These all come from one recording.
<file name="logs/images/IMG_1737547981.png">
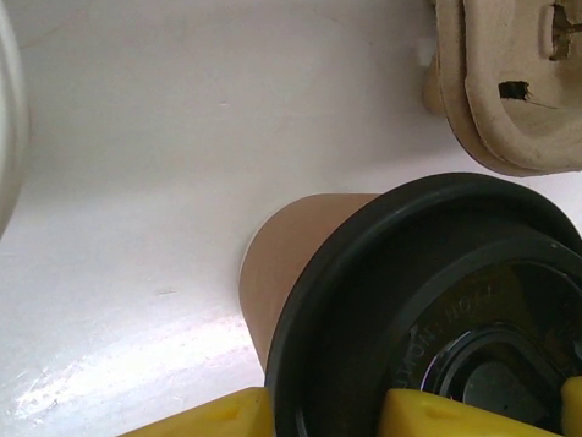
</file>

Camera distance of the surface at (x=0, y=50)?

2.3 in.

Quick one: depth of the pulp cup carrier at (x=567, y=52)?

7.5 in.

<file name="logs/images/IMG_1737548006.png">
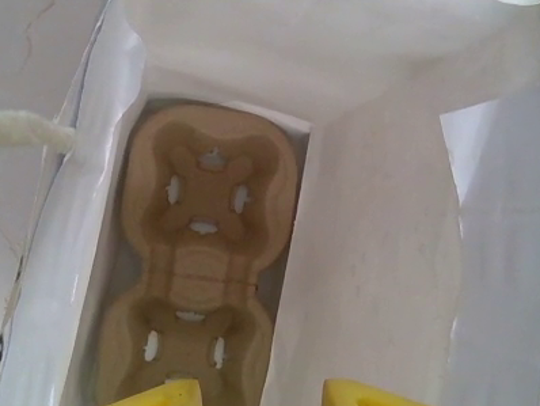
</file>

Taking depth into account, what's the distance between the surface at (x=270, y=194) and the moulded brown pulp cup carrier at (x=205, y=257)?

2.3 in.

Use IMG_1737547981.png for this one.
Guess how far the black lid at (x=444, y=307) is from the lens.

3.4 in.

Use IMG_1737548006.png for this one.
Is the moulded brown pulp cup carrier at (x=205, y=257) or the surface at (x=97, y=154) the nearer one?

The surface at (x=97, y=154).

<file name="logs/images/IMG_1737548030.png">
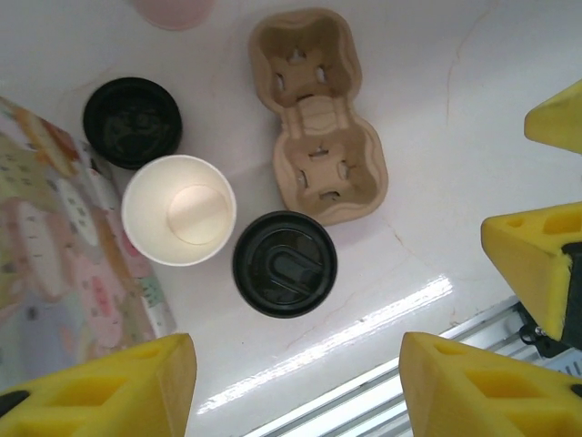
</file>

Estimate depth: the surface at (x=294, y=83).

15.2 in.

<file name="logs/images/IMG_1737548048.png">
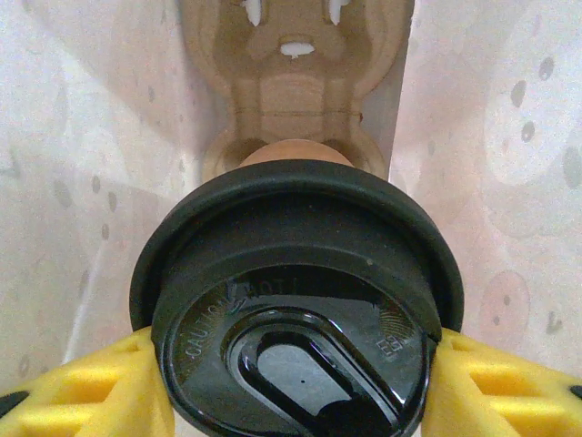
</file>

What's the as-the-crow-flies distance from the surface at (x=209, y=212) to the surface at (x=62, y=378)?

1.7 in.

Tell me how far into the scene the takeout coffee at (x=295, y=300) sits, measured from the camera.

2.9 in.

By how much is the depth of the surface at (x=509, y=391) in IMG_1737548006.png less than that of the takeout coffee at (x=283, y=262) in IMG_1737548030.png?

5.2 in.

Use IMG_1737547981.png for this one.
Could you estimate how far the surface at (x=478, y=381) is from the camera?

3.5 in.

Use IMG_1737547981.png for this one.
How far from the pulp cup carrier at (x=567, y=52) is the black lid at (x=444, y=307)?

6.2 in.

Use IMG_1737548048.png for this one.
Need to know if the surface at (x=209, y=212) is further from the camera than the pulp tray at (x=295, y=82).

No.

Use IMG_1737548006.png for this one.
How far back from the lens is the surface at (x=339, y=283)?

10.6 in.

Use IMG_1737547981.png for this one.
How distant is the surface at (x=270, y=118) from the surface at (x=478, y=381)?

4.6 in.

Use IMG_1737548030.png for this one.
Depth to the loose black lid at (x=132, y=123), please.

14.1 in.

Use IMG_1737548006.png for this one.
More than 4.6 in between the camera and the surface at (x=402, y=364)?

Yes.

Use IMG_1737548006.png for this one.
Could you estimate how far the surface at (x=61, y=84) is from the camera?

14.5 in.

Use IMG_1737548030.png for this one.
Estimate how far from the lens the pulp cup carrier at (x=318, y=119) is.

13.6 in.

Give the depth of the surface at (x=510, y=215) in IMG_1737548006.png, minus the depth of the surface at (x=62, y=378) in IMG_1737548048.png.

3.7 in.

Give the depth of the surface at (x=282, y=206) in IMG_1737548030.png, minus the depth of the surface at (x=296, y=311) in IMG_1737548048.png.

12.5 in.

